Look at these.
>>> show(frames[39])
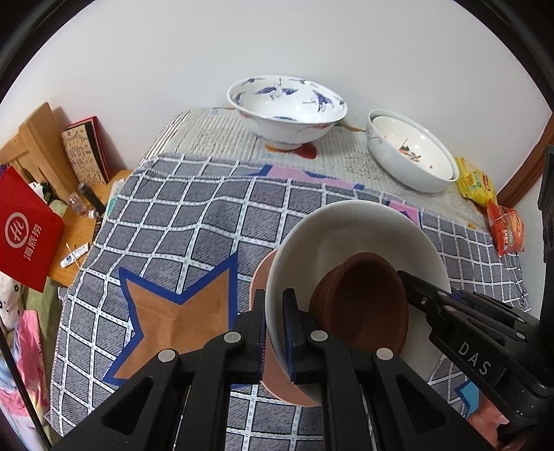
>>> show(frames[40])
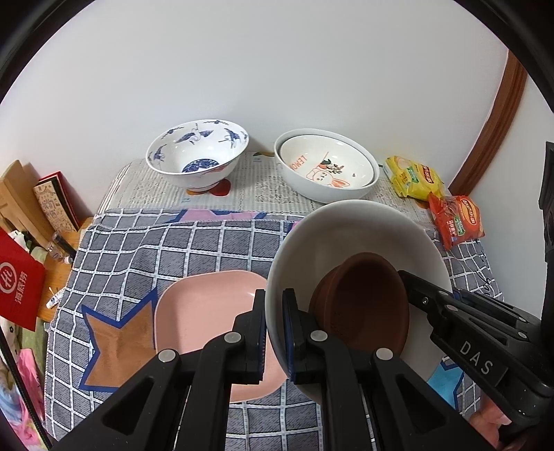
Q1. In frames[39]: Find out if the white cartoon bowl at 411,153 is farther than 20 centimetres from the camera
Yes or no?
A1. yes

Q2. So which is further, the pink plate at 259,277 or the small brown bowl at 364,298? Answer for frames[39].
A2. the pink plate

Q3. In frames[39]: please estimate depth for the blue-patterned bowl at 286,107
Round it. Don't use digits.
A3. thirty-four centimetres

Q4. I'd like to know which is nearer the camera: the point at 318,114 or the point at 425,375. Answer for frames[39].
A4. the point at 425,375

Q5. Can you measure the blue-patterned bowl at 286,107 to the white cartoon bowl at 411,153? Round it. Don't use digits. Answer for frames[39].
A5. twenty-seven centimetres

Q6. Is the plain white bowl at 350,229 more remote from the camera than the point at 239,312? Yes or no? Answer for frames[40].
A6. no

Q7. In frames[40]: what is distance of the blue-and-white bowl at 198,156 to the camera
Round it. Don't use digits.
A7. thirty-nine centimetres

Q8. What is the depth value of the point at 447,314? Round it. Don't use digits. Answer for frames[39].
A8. eight centimetres

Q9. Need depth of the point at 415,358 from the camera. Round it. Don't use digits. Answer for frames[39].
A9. ten centimetres

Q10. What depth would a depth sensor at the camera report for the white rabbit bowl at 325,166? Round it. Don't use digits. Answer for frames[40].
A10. forty-two centimetres

